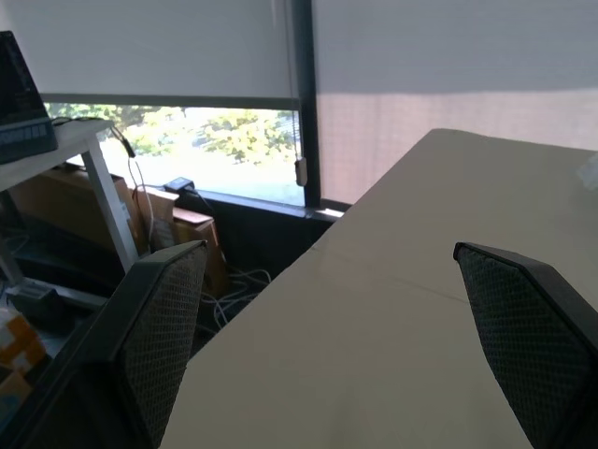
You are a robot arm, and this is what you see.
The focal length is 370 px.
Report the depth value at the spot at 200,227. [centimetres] 128.2 cm
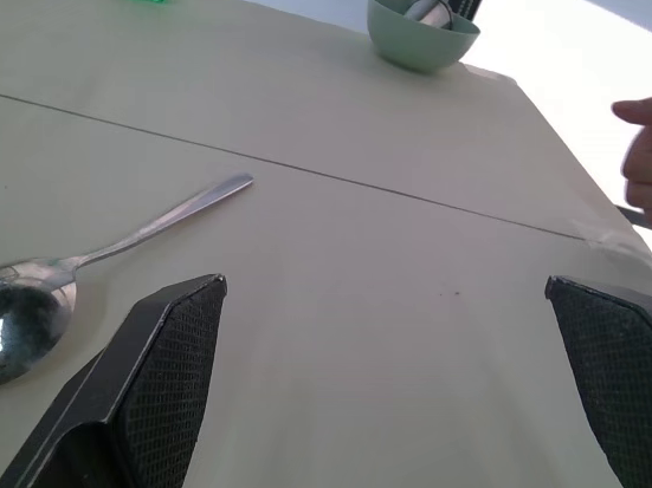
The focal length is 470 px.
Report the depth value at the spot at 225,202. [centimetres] 26.6 cm
